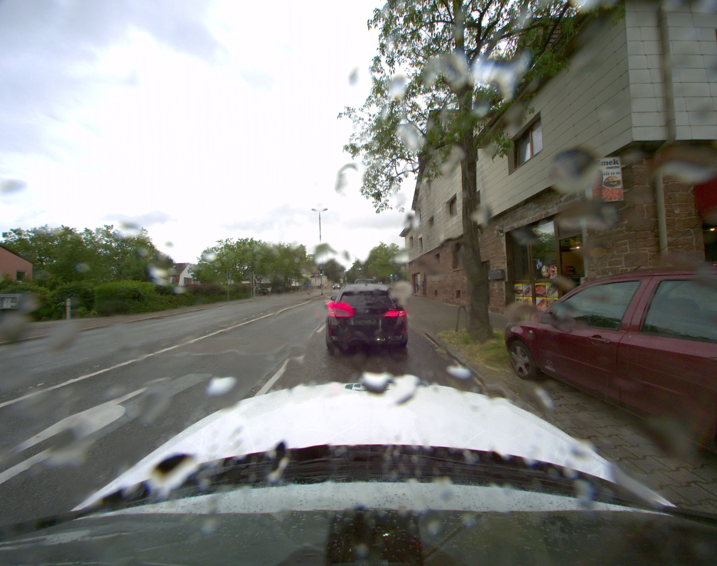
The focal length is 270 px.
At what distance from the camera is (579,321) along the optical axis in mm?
2863

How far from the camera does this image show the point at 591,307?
266 centimetres

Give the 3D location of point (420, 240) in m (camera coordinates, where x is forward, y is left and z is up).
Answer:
(21.61, -4.58, 3.26)

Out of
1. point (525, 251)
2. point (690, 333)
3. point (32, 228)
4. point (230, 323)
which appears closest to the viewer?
point (690, 333)

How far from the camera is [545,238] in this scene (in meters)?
9.30

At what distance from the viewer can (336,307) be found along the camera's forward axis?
5.68 meters

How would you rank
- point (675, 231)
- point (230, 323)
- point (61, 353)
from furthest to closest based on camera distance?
1. point (230, 323)
2. point (61, 353)
3. point (675, 231)

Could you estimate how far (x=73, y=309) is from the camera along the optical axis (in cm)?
1648

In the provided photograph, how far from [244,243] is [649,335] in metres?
61.1

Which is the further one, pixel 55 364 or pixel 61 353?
pixel 61 353

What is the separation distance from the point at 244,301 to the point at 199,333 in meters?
20.7

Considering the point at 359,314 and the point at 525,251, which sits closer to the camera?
the point at 359,314

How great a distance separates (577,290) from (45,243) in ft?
261

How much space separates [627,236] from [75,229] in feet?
265

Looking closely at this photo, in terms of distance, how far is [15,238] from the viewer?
49.0 meters

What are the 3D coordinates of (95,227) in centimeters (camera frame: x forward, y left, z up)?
(4972, 4972, 981)

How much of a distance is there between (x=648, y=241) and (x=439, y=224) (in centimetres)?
1152

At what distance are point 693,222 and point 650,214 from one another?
0.93 meters

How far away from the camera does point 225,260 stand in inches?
2007

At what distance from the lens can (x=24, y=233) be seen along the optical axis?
164ft

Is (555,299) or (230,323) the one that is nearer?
(555,299)

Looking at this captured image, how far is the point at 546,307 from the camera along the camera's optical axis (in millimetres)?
3371

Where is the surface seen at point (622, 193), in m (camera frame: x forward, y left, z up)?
(5.47, -5.28, 1.78)
